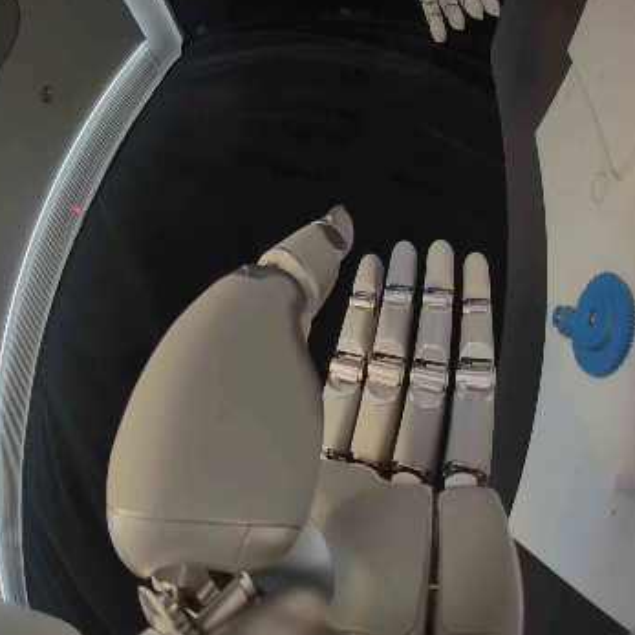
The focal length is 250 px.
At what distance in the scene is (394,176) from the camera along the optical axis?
58.2cm

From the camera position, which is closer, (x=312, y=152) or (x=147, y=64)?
(x=312, y=152)

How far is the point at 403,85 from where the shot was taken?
0.623 meters

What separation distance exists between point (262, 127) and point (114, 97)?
1.029 m

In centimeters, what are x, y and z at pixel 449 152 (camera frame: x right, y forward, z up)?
(37.3, 58.9, 36.5)

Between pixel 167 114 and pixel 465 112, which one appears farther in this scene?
pixel 167 114

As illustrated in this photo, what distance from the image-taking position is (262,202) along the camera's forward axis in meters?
0.633

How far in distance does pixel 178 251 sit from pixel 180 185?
217 millimetres

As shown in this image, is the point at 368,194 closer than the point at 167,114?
Yes

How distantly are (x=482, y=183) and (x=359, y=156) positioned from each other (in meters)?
0.374

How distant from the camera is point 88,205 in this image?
84.3 centimetres

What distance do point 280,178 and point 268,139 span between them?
142 millimetres

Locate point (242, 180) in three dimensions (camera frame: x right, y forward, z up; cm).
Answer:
(-21.5, 66.4, 32.1)

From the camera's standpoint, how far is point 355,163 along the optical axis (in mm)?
601

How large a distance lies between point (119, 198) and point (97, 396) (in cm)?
65.3

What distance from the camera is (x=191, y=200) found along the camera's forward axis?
2.270 ft

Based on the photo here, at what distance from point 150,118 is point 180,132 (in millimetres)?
347

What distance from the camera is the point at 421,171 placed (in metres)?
0.575

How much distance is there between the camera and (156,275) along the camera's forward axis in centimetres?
65.7

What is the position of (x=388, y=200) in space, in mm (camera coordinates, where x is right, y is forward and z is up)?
(180, 587, 233)

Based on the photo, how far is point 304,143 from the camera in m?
0.645
